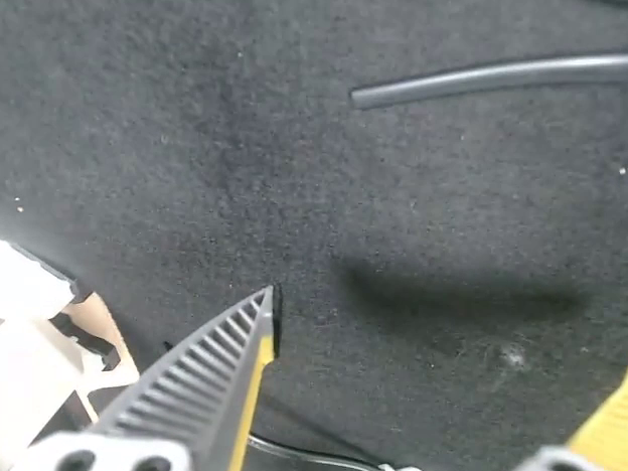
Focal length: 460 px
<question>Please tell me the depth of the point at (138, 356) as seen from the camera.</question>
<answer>Around 22.7 centimeters.</answer>
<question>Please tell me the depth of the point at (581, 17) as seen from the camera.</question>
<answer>Around 9.2 centimeters.</answer>
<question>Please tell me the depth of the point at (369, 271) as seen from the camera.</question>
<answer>Around 14.8 centimeters.</answer>
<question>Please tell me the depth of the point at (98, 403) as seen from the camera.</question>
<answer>Around 28.8 centimeters.</answer>
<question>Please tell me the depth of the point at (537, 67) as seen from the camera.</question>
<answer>Around 10.0 centimeters.</answer>
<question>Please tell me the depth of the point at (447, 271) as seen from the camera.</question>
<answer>Around 13.9 centimeters.</answer>
